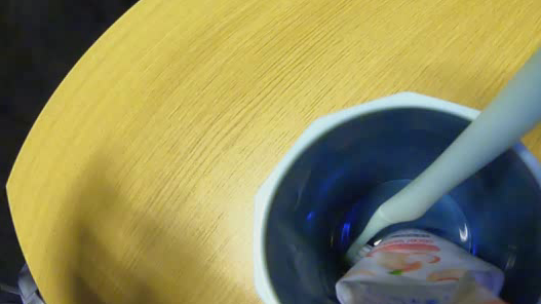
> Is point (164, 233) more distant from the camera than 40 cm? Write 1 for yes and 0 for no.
0
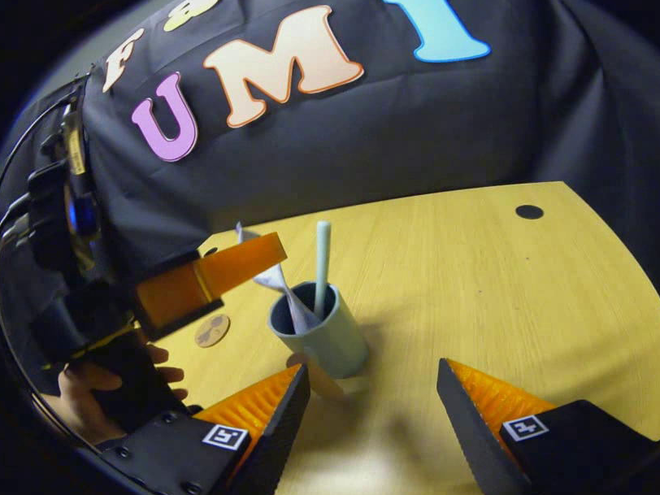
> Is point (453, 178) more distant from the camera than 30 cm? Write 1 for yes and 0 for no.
1
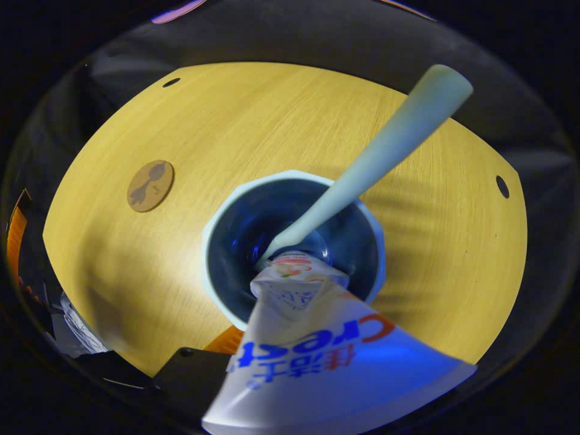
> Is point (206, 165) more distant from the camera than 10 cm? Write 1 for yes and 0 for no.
1
